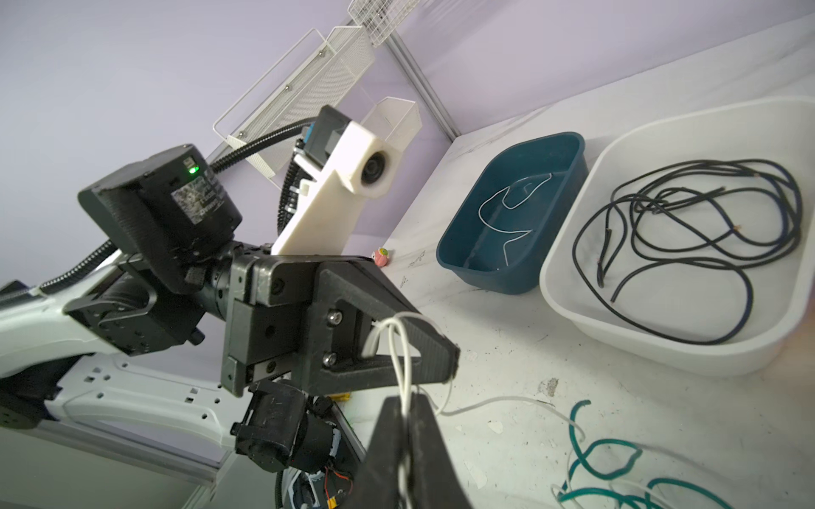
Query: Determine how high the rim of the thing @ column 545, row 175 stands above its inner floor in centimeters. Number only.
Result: 6.3
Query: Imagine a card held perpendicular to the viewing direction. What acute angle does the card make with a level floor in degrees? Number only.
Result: 61
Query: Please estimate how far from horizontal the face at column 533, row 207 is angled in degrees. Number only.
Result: 3
